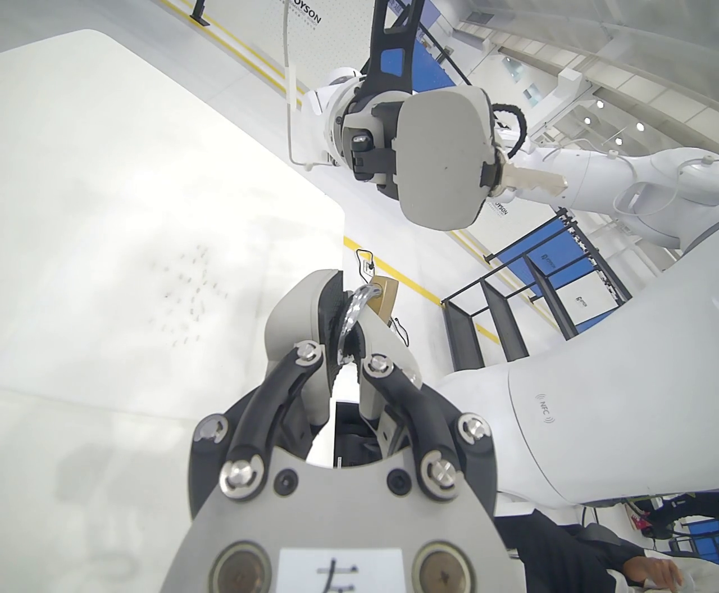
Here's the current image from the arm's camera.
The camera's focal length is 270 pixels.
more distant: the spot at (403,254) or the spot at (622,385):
The spot at (403,254).
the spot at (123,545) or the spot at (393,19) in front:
The spot at (123,545).
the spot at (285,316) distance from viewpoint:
93 mm.
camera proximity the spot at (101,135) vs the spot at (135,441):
The spot at (135,441).
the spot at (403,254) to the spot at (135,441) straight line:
2282 mm.
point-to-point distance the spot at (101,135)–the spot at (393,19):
2770 mm.
